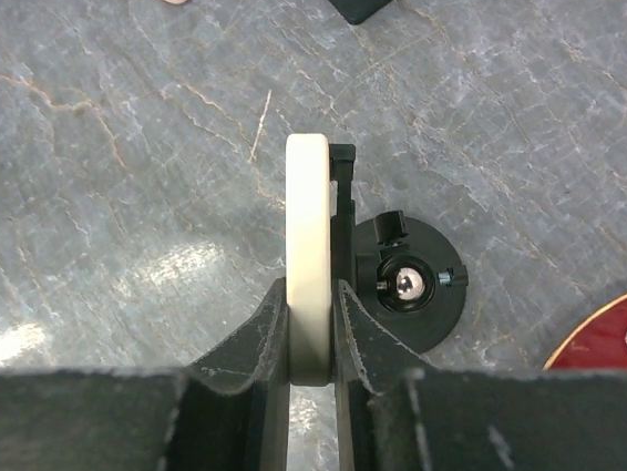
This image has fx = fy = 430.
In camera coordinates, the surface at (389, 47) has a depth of 37.9cm.
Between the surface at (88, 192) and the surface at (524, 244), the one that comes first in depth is the surface at (524, 244).
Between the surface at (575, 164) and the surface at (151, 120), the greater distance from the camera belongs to the surface at (151, 120).
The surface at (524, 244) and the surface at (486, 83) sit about 13.9cm from each other.
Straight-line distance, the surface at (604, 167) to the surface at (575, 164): 2.2cm.
